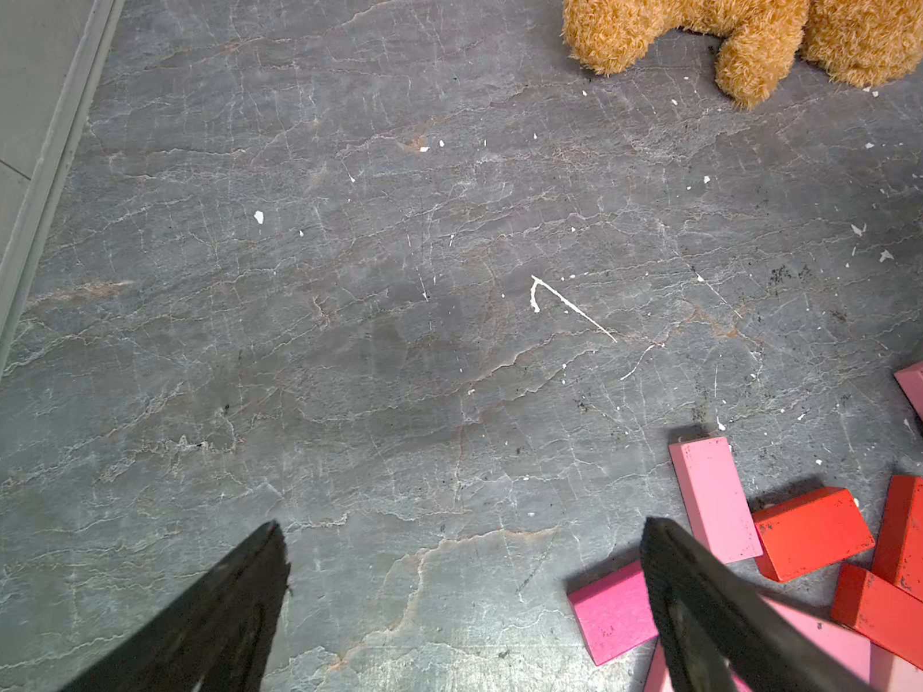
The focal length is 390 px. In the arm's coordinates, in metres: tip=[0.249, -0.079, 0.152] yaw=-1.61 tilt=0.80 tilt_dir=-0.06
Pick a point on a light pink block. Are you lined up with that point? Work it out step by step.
Light pink block: at (920, 380)
Spot straight below the gripper: (463, 505)
Offset right in the picture ≈ 0.276 m
Offset up in the picture ≈ 0.066 m
Picture right, in the arm's axes = (cos(yaw), sin(yaw)) = (cos(-1.61), sin(-1.61)) = (-0.039, -0.999)
Picture up, in the arm's axes = (-sin(yaw), cos(yaw)) = (0.999, -0.039)
Move = offset right × picture right + offset up × picture up = 0.276 × (-0.039, -0.999) + 0.066 × (0.999, -0.039) = (0.055, -0.278) m
Goal = tip + move = (0.249, -0.079) + (0.055, -0.278) = (0.304, -0.357) m
Distance to move = √(0.055² + (-0.278)²) = 0.283 m
Lined up (within 0.02 m)? 0.283 ≥ 0.02, so no
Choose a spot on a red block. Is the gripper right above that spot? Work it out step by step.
Red block: at (813, 529)
Spot straight below the gripper: (463, 505)
Offset right in the picture ≈ 0.190 m
Offset up in the picture ≈ -0.011 m
Picture right, in the arm's axes = (cos(yaw), sin(yaw)) = (cos(-1.61), sin(-1.61)) = (-0.039, -0.999)
Picture up, in the arm's axes = (-sin(yaw), cos(yaw)) = (0.999, -0.039)
Move = offset right × picture right + offset up × picture up = 0.190 × (-0.039, -0.999) + (-0.011) × (0.999, -0.039) = (-0.018, -0.189) m
Goal = tip + move = (0.249, -0.079) + (-0.018, -0.189) = (0.231, -0.268) m
Distance to move = √((-0.018)² + (-0.189)²) = 0.190 m
Lined up (within 0.02 m)? 0.190 ≥ 0.02, so no
